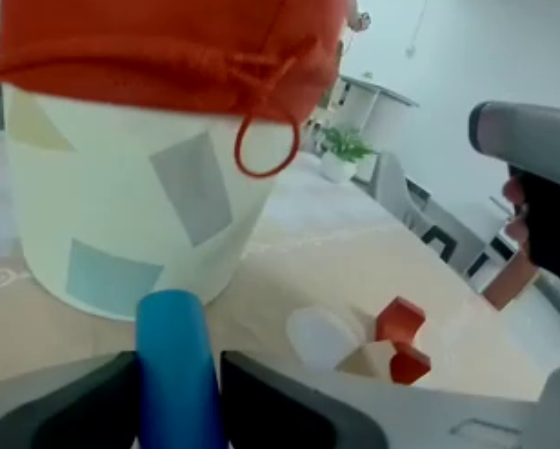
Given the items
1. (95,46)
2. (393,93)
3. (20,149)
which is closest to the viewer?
(95,46)

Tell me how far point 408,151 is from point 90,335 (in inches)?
131.46

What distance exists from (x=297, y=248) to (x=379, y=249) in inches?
5.39

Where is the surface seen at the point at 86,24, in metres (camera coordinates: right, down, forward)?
(-0.050, -0.060, 0.054)

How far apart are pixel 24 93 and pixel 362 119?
2.923 m

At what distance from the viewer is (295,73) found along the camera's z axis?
9.3cm

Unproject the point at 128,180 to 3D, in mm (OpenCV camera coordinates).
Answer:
(-55, -17, 90)

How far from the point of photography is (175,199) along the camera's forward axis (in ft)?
0.338

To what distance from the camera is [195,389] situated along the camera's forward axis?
9.6 cm

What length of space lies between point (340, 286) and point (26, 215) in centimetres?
25.8

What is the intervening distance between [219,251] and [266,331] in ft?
0.255

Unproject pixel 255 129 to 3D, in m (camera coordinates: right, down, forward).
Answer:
(-0.008, -0.036, 0.103)

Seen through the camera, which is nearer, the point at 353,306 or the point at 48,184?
the point at 48,184

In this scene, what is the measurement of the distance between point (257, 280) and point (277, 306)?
0.026 meters

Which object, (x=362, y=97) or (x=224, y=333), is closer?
(x=224, y=333)

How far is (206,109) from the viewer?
0.083m

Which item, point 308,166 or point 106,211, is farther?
point 308,166

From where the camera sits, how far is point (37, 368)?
3.57 inches

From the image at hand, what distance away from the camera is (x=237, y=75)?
7.6 cm

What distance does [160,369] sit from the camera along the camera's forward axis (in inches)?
3.75

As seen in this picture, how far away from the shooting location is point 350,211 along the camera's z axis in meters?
0.428

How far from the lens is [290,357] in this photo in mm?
179

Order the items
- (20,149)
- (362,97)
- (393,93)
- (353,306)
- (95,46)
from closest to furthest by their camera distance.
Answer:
(95,46) < (20,149) < (353,306) < (393,93) < (362,97)
